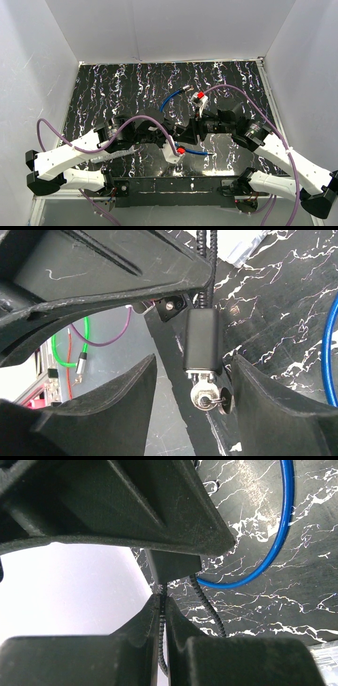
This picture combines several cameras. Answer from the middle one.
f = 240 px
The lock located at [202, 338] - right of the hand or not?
Yes.
